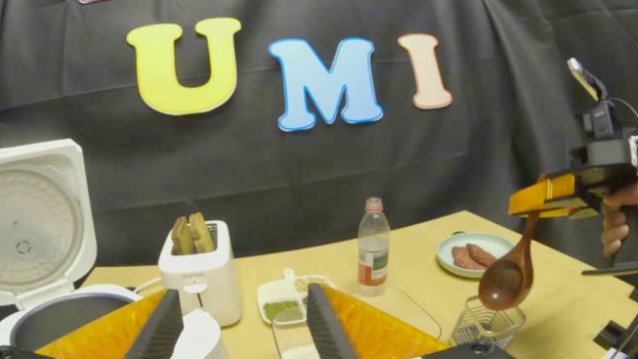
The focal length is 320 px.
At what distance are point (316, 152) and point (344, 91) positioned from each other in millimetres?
223

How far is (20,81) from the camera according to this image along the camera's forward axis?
1.819 ft

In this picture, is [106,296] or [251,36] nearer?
[106,296]

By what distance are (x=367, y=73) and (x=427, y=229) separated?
22.02 inches

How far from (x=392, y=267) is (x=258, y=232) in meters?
0.425

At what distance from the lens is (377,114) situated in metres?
0.947

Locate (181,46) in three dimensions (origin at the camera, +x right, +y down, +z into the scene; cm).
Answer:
(-36.6, -42.2, 73.0)

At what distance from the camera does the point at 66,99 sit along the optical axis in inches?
24.98

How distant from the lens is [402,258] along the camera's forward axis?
2.470 feet

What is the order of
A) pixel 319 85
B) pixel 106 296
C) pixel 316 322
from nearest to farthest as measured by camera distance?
1. pixel 316 322
2. pixel 106 296
3. pixel 319 85

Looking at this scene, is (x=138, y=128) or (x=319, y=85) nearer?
(x=138, y=128)

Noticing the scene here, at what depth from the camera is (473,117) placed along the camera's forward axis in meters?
1.084

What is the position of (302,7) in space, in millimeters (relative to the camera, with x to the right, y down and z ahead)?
(-20, -579, 806)

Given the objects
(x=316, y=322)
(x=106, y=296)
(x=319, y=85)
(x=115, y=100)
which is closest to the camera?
(x=316, y=322)

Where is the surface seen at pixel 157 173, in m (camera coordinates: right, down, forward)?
(-0.445, -0.014, 0.783)

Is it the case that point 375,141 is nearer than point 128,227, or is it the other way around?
point 128,227

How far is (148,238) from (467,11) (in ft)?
4.938

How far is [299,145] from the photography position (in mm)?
906

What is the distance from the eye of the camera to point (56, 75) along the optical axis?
0.603 meters

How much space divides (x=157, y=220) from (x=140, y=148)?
0.815 feet

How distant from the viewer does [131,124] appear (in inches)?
28.50

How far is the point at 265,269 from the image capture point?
29.66 inches

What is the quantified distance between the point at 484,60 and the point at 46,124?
1573mm
